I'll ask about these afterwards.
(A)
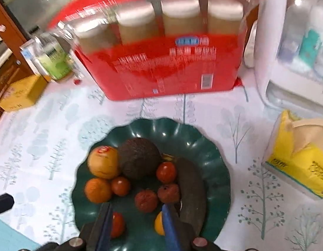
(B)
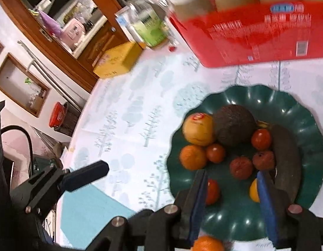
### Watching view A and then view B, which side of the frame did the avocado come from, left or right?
left

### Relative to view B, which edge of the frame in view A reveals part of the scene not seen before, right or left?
right

